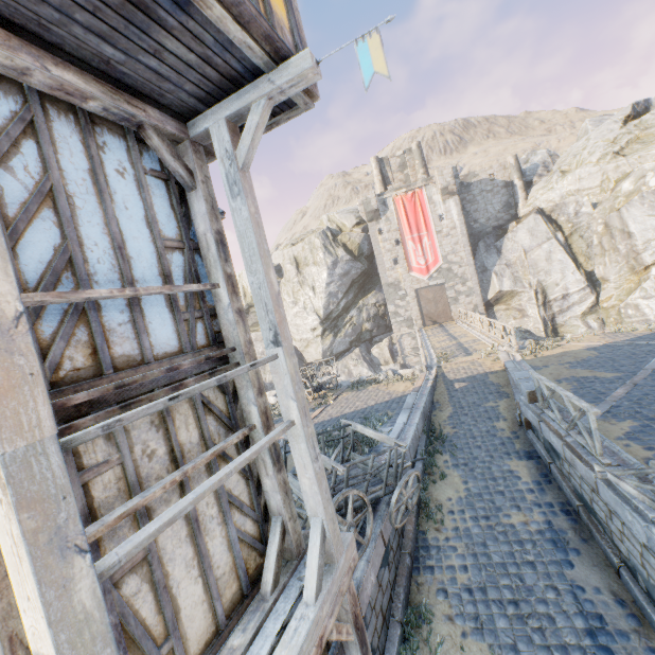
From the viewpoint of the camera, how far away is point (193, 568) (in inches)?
141

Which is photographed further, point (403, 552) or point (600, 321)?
point (600, 321)

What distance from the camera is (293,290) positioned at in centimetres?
3906

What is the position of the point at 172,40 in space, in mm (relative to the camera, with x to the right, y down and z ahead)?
(-1433, -2645, 3075)

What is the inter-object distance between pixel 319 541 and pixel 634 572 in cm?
595

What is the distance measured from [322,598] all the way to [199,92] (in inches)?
232

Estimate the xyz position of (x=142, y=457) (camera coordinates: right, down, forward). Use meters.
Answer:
(-1.81, 1.27, 3.31)

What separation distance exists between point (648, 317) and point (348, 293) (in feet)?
79.1

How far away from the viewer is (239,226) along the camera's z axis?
415 centimetres

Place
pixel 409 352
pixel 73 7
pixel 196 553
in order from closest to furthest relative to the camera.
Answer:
pixel 73 7 → pixel 196 553 → pixel 409 352

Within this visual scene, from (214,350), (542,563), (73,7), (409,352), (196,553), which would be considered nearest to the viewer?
(73,7)

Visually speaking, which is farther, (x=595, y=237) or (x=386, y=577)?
(x=595, y=237)

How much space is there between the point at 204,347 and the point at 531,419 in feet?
30.8

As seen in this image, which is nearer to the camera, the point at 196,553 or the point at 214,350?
the point at 196,553

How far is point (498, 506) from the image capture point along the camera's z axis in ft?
28.1

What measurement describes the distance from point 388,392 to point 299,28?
42.6 ft

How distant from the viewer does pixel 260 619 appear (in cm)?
378

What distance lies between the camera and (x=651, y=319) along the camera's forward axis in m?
23.3

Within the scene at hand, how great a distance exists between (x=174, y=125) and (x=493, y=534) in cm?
991

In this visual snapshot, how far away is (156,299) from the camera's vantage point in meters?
3.81

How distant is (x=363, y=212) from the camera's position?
35.0 m

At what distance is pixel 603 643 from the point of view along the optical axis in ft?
18.3

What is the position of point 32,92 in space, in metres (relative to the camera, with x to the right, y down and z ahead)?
(-2.67, -2.12, 3.01)
